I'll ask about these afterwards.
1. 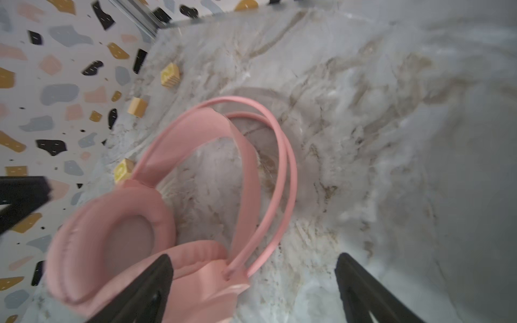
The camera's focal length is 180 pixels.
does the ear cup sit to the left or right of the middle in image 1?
left
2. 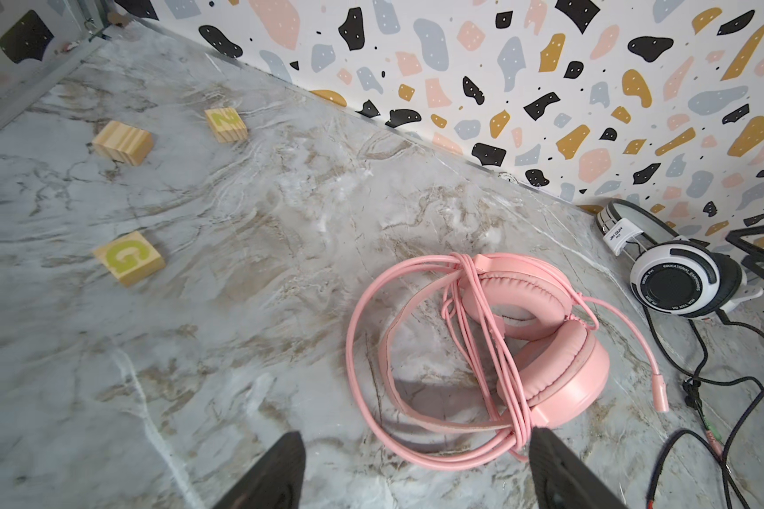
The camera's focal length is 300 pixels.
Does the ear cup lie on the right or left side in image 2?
right
